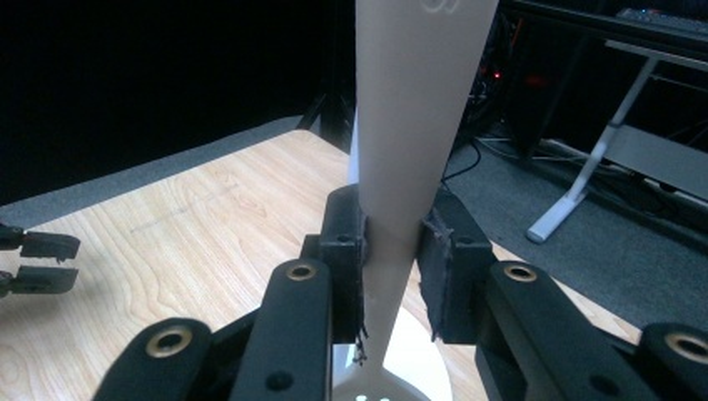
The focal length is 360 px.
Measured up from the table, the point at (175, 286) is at 0.0 cm.
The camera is 32.8 cm above the table.
